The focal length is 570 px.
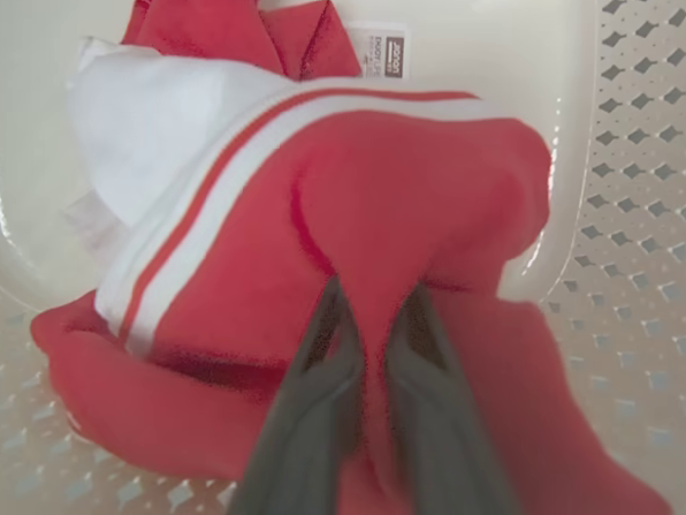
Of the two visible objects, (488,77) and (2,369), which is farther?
(488,77)

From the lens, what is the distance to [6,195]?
0.234m

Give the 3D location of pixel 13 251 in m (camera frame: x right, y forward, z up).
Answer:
(-0.131, 0.233, 0.002)

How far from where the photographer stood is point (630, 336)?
181mm

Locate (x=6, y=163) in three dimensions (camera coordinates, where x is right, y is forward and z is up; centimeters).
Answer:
(-13.5, 23.5, 3.8)

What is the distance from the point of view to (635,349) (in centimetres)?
17.6

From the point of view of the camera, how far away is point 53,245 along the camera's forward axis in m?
0.237

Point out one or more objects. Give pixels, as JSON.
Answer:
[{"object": "clothes", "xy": [390, 198]}]

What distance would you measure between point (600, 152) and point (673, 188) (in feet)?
0.151

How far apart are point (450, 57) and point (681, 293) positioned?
0.131 m

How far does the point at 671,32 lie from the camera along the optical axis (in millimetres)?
184

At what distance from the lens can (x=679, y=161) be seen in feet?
0.593

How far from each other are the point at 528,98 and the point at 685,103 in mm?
68

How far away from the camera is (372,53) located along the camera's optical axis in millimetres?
236

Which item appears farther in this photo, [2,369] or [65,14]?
[65,14]

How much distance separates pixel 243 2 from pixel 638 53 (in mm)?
149

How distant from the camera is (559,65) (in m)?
0.230
